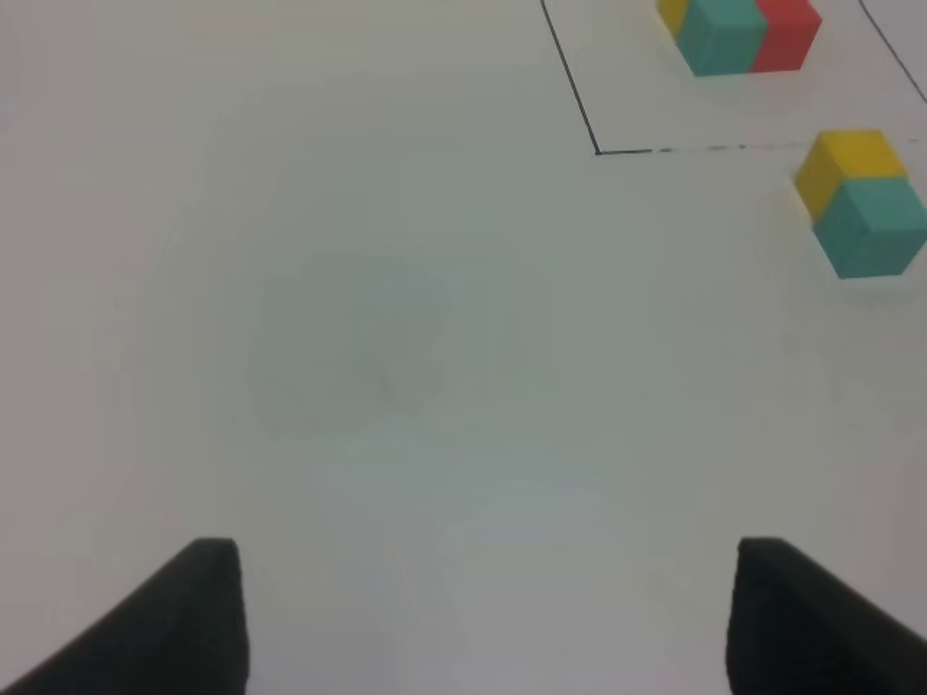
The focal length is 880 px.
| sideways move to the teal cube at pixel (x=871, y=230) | 20 cm right |
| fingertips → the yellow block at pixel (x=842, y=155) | 44 cm |
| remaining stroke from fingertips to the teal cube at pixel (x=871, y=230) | 34 cm |
